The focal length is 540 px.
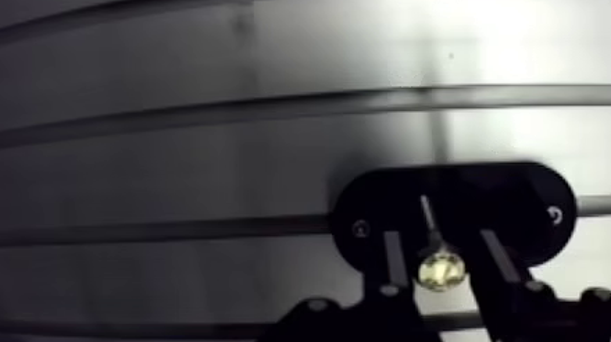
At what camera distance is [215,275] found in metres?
0.233

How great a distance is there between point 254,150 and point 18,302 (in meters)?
0.154

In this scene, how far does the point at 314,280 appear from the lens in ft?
0.750

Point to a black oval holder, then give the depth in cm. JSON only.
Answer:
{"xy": [525, 206], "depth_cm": 20.3}

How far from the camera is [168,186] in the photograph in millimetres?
227

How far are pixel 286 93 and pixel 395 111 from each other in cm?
4.4

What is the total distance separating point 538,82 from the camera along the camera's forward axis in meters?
0.204

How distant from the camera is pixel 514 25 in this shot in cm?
20.1

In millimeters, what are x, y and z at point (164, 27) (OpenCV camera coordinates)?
(-60, -61, 214)

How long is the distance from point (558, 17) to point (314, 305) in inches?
6.23

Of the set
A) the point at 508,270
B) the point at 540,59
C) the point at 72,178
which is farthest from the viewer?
the point at 72,178

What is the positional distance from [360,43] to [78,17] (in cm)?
12.8

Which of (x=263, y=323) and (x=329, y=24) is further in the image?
(x=263, y=323)

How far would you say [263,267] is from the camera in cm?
23.0

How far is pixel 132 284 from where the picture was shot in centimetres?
23.7

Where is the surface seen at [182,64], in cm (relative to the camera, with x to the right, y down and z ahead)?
(-5.2, -4.5, 21.7)

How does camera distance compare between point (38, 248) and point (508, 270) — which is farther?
point (38, 248)

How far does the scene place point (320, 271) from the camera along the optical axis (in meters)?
0.228

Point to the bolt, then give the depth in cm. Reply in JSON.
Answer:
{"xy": [438, 269], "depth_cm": 17.1}
